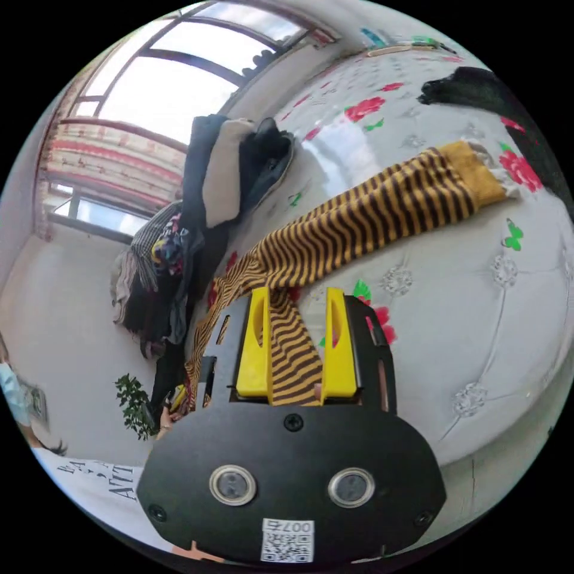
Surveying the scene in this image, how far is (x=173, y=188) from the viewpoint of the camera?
1.314 m

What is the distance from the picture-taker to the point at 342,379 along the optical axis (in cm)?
6.3

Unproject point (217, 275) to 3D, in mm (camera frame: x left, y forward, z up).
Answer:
(332, 745, 80)

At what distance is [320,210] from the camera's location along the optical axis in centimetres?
30.5

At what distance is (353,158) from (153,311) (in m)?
1.173

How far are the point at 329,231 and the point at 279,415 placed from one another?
26.4cm

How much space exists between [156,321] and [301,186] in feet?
3.540

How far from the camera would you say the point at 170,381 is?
80.0cm

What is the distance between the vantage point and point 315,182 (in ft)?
1.189

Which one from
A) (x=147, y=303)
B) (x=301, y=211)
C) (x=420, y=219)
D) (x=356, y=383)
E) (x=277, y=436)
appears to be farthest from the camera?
(x=147, y=303)

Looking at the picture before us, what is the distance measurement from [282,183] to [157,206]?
1774 mm

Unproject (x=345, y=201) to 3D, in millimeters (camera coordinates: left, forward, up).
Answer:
(-102, 263, 161)

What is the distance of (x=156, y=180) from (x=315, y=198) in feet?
6.014

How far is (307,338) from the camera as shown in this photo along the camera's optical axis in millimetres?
283

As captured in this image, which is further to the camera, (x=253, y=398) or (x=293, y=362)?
(x=293, y=362)

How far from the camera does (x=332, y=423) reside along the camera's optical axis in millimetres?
44

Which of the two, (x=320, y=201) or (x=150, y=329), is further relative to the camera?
(x=150, y=329)

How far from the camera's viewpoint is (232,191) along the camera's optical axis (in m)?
0.504

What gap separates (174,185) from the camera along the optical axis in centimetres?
129.0

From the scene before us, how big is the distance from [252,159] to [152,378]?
1.942 meters

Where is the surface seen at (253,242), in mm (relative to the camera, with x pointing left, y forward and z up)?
(115, 539, 166)

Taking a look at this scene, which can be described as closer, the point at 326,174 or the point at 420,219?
the point at 420,219

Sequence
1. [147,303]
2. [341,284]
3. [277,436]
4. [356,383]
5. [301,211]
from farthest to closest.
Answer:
[147,303]
[301,211]
[341,284]
[356,383]
[277,436]
